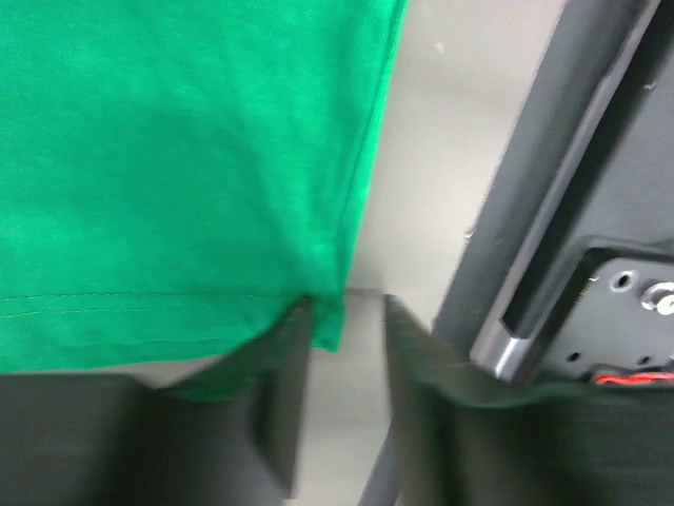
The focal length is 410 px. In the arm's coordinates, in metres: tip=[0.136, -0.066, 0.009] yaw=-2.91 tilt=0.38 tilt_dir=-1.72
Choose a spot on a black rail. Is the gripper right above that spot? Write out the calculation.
Black rail: pixel (572, 185)
Going straight down, the gripper lands at: (344, 302)
Offset right in the image: about 0.091 m
Offset up in the image: about 0.034 m
Image right, in the arm's axes = (cos(yaw), sin(yaw)) = (cos(-2.91), sin(-2.91)) = (-0.973, -0.230)
Image up, in the arm's axes = (-sin(yaw), cos(yaw)) = (0.230, -0.973)
Move = offset right * image right + offset up * image up = 0.091 * (-0.973, -0.230) + 0.034 * (0.230, -0.973) = (-0.081, -0.054) m
New position = tip + move = (0.136, -0.066) + (-0.081, -0.054) = (0.055, -0.120) m
Length of the move = sqrt((-0.081)^2 + (-0.054)^2) = 0.097 m
Lined up (within 0.02 m)? 0.097 >= 0.02, so no
